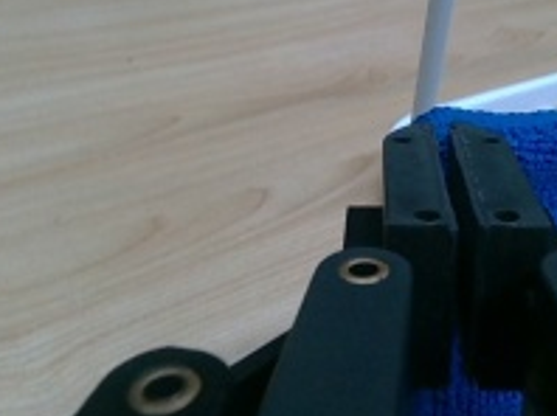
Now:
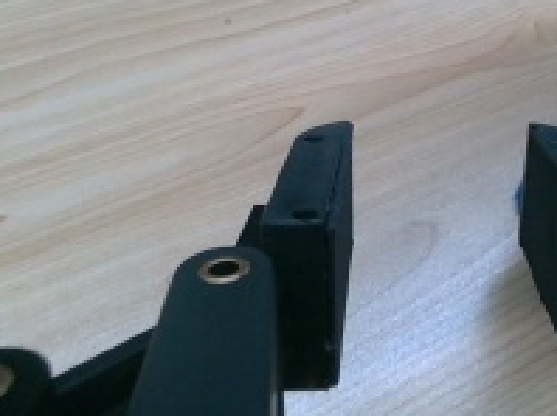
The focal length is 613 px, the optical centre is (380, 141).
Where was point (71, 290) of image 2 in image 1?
out of view
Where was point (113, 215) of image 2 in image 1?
[19, 180]
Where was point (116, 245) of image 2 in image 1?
[18, 199]
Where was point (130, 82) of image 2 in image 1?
[45, 97]
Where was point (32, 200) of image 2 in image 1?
out of view
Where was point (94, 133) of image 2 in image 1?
[10, 128]
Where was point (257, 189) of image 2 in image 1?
[135, 166]
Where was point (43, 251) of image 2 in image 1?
out of view
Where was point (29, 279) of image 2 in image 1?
out of view
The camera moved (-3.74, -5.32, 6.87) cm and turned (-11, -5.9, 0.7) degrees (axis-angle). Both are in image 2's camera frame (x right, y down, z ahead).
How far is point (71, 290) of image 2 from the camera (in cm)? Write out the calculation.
In image 1: out of view, so can't triangulate
Depth by eye: about 17.0 cm
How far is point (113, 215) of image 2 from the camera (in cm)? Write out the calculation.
In image 1: (19, 180)
Lens distortion: small
Without the rotation = (19, 180) rotated by (11, 5.9, -0.7) degrees = (98, 67)
Disparity in y = 67 - 215 = -148 px
Pixels from centre = 67 - 141 = -74 px
Depth = (focal length * move down - pixels from centre * move ahead) / disparity = (613 * (-5.32) - (-74) * 6.87) / (-148) = (-3261.16 - (-508.38)) / (-148) = -2752.78 / (-148) = 18.6 cm
